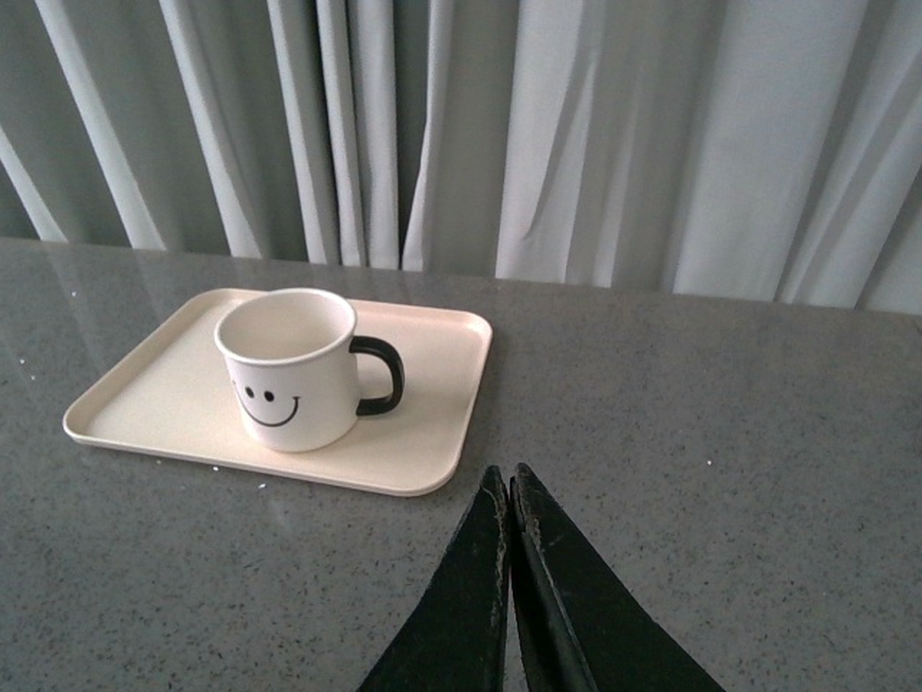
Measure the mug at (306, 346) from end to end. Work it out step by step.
Actual size: about 11.6 cm
Endpoints: (287, 290), (338, 437)
Size in the image = sqrt((338 - 287)^2 + (437 - 290)^2) = 156 px
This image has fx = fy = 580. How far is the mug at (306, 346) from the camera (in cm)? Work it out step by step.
Depth = focal length * actual size / size in the image = 580 * 11.6 / 156 = 43.1 cm
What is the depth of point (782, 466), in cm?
40.5
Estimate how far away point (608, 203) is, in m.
0.566
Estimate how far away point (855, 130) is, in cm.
47.4
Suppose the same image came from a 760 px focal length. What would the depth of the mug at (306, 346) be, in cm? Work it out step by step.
Depth = focal length * actual size / size in the image = 760 * 11.6 / 156 = 56.5 cm
